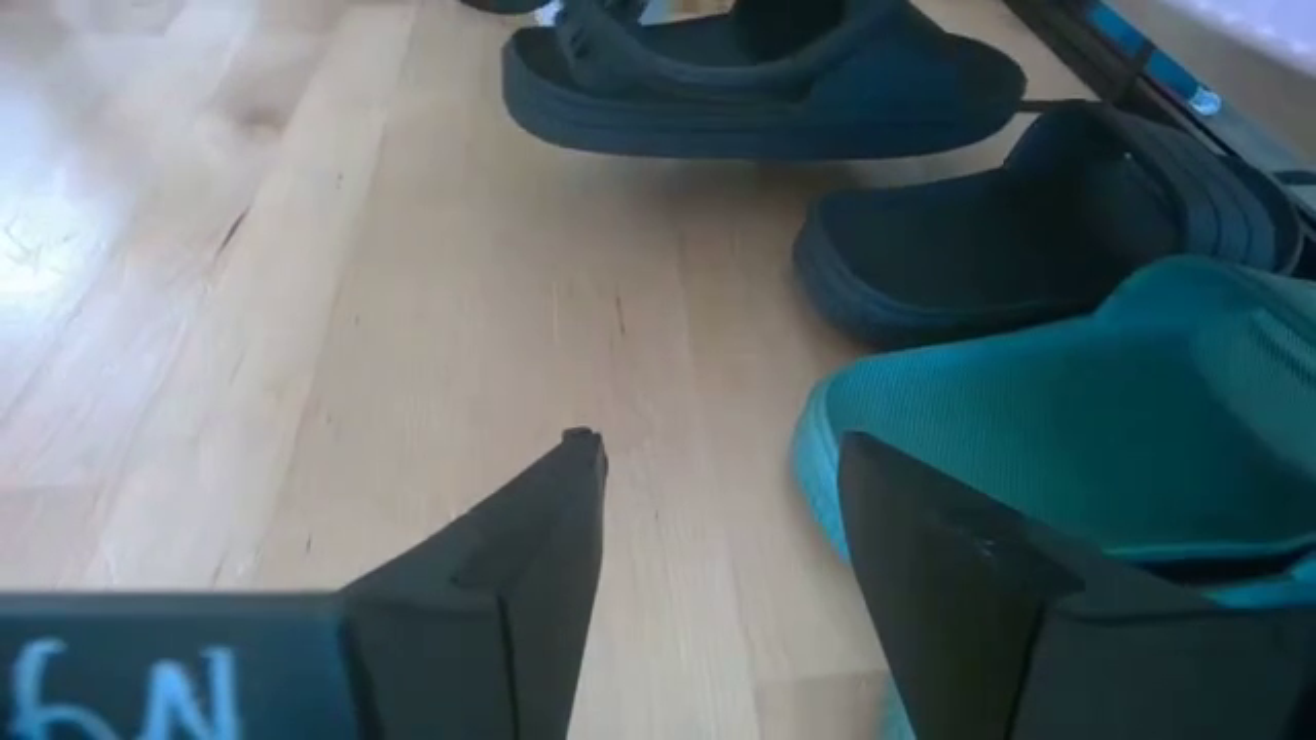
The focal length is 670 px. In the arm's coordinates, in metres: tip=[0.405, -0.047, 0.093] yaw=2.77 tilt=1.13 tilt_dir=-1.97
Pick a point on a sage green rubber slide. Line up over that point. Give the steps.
Sage green rubber slide: pixel (1121, 418)
Going straight down, the gripper lands at: (670, 683)
Offset right in the picture ≈ 0.151 m
Offset up in the picture ≈ 0.080 m
Picture right, in the arm's axes = (cos(yaw), sin(yaw)) = (cos(2.77), sin(2.77)) = (-0.932, 0.363)
Picture up, in the arm's axes = (-sin(yaw), cos(yaw)) = (-0.363, -0.932)
Move = offset right * picture right + offset up * picture up = 0.151 * (-0.932, 0.363) + 0.080 * (-0.363, -0.932) = (-0.170, -0.020) m
New position = tip + move = (0.405, -0.047) + (-0.170, -0.020) = (0.235, -0.067) m
Distance to move = sqrt((-0.170)^2 + (-0.020)^2) = 0.171 m
Lined up already (within 0.02 m)? 0.171 >= 0.02, so no
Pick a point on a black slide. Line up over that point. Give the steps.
Black slide: pixel (784, 79)
Going straight down, the gripper lands at: (670, 683)
Offset right in the picture ≈ 0.039 m
Offset up in the picture ≈ 0.198 m
Picture right, in the arm's axes = (cos(yaw), sin(yaw)) = (cos(2.77), sin(2.77)) = (-0.932, 0.363)
Picture up, in the arm's axes = (-sin(yaw), cos(yaw)) = (-0.363, -0.932)
Move = offset right * picture right + offset up * picture up = 0.039 * (-0.932, 0.363) + 0.198 * (-0.363, -0.932) = (-0.108, -0.170) m
New position = tip + move = (0.405, -0.047) + (-0.108, -0.170) = (0.297, -0.217) m
Distance to move = sqrt((-0.108)^2 + (-0.170)^2) = 0.201 m
Lined up already (within 0.02 m)? 0.201 >= 0.02, so no
